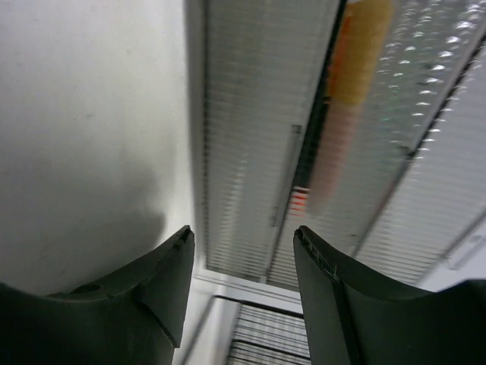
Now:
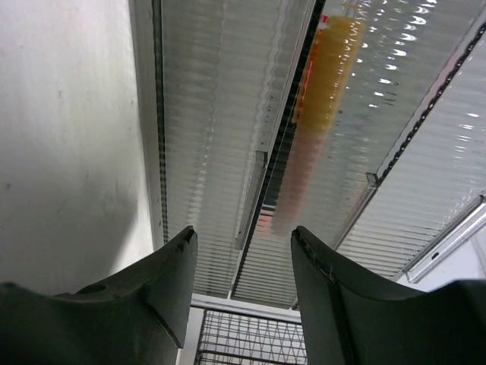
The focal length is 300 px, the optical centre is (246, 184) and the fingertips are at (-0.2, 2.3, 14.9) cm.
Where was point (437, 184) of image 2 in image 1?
[471, 161]
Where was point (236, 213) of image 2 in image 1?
[272, 190]
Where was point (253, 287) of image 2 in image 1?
[288, 271]
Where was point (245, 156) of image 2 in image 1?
[281, 131]
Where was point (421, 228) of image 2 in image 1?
[458, 209]
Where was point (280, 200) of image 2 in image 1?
[315, 176]
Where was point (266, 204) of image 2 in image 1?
[301, 181]
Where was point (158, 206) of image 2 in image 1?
[200, 186]
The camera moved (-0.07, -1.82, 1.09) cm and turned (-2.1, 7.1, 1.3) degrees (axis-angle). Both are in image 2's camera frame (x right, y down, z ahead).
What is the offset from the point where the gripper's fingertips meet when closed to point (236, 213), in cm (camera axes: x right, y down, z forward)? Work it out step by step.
Same point in image 1: (272, 190)
Lens distortion: small
Corrected for the turn = (272, 190) rotated by (2.1, -7.1, -1.3) degrees = (235, 179)
Shift in y = 179 - 213 = -34 px
Pixels from centre = 179 - 184 = -5 px
Depth = (focal length * move down - pixels from centre * move ahead) / shift = (300 * (-1.82) - (-5) * 1.09) / (-34) = (-546 - (-5.45)) / (-34) = -540.55 / (-34) = 15.9 cm
Right of the camera = (x - centre x) * depth / focal length = (236 - 246) * 15.9 / 300 = -0.5 cm
Down from the camera = (y - centre y) * depth / focal length = (213 - 184) * 15.9 / 300 = 1.5 cm
Offset = (right, down, depth) - fingertips = (-0.5, 1.5, 15.9) - (-0.2, 2.3, 14.9) = (-0.3, -0.8, 1.0) cm
Is that point where the fingertips would close? maybe
